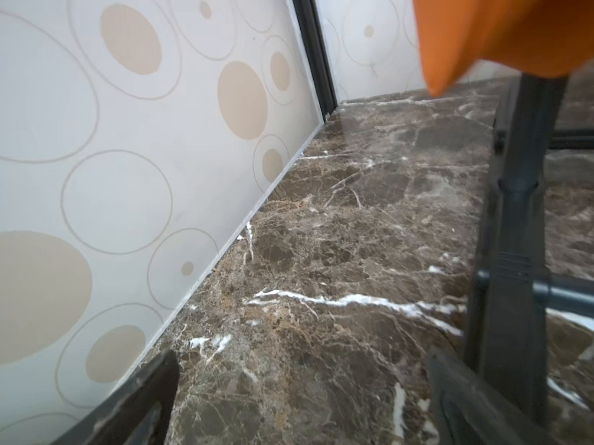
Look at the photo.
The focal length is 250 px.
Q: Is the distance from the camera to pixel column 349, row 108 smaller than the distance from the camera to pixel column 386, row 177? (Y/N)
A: N
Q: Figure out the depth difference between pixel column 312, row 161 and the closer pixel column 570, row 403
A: 262 mm
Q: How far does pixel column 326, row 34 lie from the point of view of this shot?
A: 486 mm
